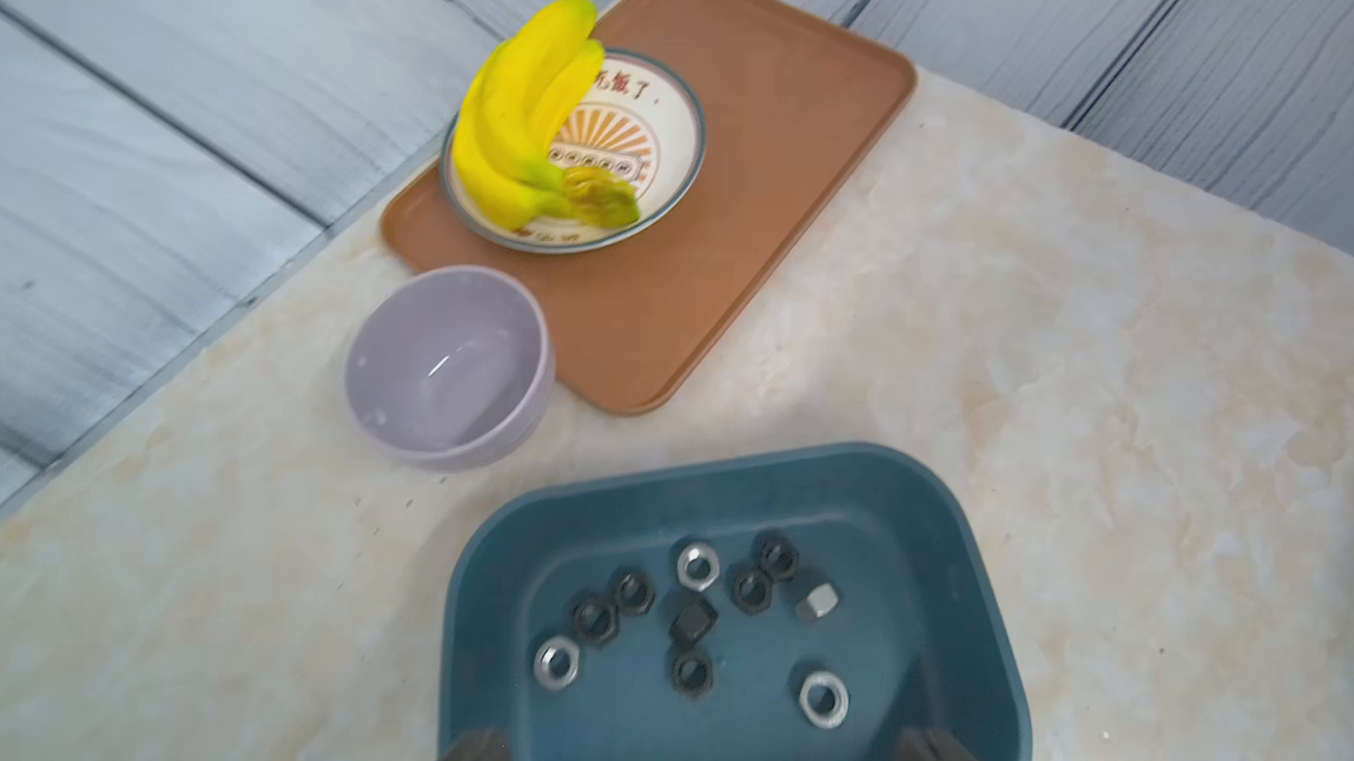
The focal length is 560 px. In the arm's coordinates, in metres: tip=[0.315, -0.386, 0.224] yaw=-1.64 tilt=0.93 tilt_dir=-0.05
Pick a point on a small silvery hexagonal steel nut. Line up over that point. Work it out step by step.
Small silvery hexagonal steel nut: pixel (819, 600)
Going straight down, the gripper lands at: (698, 727)
Error right in the image ≈ 0.062 m
Error up in the image ≈ 0.054 m
Image right, in the arm's axes = (cos(yaw), sin(yaw)) = (cos(-1.64), sin(-1.64)) = (-0.069, -0.998)
Image up, in the arm's axes = (-sin(yaw), cos(yaw)) = (0.998, -0.069)
Move = error right * image right + error up * image up = 0.062 * (-0.069, -0.998) + 0.054 * (0.998, -0.069) = (0.050, -0.066) m
Target = tip + move = (0.315, -0.386) + (0.050, -0.066) = (0.365, -0.452) m
Length of the move = sqrt(0.050^2 + (-0.066)^2) = 0.083 m
Already lined up (within 0.02 m)? 0.083 >= 0.02, so no
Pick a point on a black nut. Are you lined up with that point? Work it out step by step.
Black nut: pixel (593, 611)
Going straight down, the gripper lands at: (698, 727)
Error right in the image ≈ -0.057 m
Error up in the image ≈ 0.052 m
Image right, in the arm's axes = (cos(yaw), sin(yaw)) = (cos(-1.64), sin(-1.64)) = (-0.069, -0.998)
Image up, in the arm's axes = (-sin(yaw), cos(yaw)) = (0.998, -0.069)
Move = error right * image right + error up * image up = -0.057 * (-0.069, -0.998) + 0.052 * (0.998, -0.069) = (0.056, 0.053) m
Target = tip + move = (0.315, -0.386) + (0.056, 0.053) = (0.371, -0.333) m
Length of the move = sqrt(0.056^2 + 0.053^2) = 0.077 m
Lined up (within 0.02 m)? 0.077 >= 0.02, so no
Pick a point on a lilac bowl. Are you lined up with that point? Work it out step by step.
Lilac bowl: pixel (449, 370)
Going straight down, the gripper lands at: (698, 727)
Error right in the image ≈ -0.154 m
Error up in the image ≈ 0.188 m
Image right, in the arm's axes = (cos(yaw), sin(yaw)) = (cos(-1.64), sin(-1.64)) = (-0.069, -0.998)
Image up, in the arm's axes = (-sin(yaw), cos(yaw)) = (0.998, -0.069)
Move = error right * image right + error up * image up = -0.154 * (-0.069, -0.998) + 0.188 * (0.998, -0.069) = (0.198, 0.141) m
Target = tip + move = (0.315, -0.386) + (0.198, 0.141) = (0.513, -0.245) m
Length of the move = sqrt(0.198^2 + 0.141^2) = 0.243 m
Lined up (within 0.02 m)? 0.243 >= 0.02, so no
